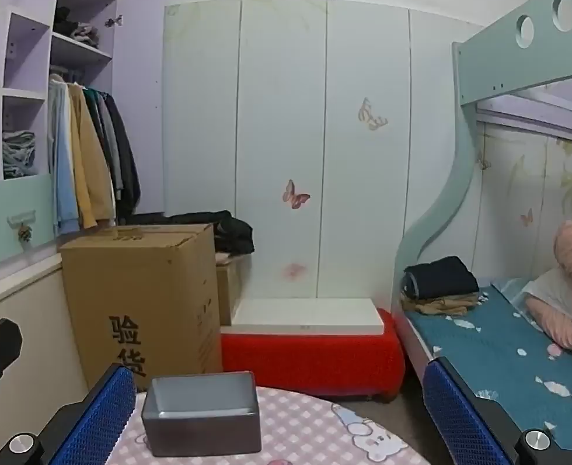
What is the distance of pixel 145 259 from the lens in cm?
96.8

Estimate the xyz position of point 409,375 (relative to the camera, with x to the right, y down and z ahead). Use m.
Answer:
(0.625, 0.700, 1.632)

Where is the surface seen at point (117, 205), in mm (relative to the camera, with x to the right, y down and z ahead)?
(-734, -129, 1462)

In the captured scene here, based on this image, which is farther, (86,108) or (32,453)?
(86,108)

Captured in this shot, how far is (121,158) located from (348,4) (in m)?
1.27

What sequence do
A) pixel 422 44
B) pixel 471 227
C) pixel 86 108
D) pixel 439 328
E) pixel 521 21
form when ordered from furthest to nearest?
pixel 471 227
pixel 422 44
pixel 439 328
pixel 86 108
pixel 521 21

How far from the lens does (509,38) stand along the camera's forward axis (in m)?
0.97

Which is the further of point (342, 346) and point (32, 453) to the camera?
point (342, 346)

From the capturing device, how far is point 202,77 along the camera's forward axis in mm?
1571

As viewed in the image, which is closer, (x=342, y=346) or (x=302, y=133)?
(x=342, y=346)

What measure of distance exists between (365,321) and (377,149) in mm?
779

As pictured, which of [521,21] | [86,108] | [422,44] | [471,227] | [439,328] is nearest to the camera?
[521,21]

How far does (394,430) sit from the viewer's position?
1.29 meters

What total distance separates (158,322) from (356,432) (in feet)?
2.50

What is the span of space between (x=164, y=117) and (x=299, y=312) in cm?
111.7

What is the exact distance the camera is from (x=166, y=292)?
0.99 meters

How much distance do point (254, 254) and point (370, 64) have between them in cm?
107.2

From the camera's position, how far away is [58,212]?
109.2cm

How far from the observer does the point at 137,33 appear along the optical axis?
144.8cm

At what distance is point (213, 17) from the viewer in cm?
150.7

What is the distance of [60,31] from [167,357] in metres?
1.37

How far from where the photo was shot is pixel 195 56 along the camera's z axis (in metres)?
1.55

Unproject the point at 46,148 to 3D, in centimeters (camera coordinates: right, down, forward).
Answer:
(-84.6, -32.2, 106.1)
